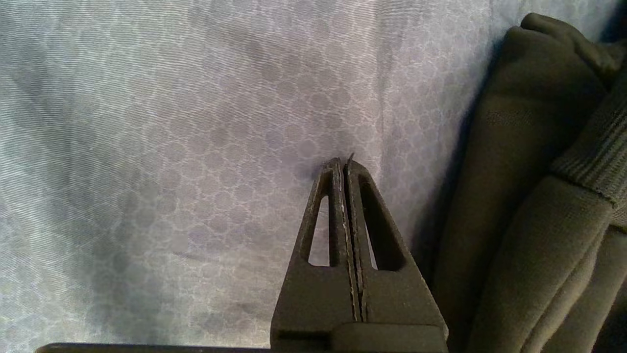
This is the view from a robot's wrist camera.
* **shallower of the spot at <24, 136> and the spot at <288, 191>:** spot at <24, 136>
* **point-to-point distance the spot at <288, 191>–the spot at <151, 57> (centimetres):** 6.5
* **the spot at <107, 15> depth (from camera) (centimetres):** 9.2
* **distance camera to the spot at <151, 57> (centimetres):** 9.8
* **the spot at <507, 292> depth from viewpoint (centimetres):** 12.1
* **distance from the spot at <189, 274> to the spot at <24, 136> (centimetres):** 6.7
* **the spot at <189, 274> camera distance (centimetres):** 11.9
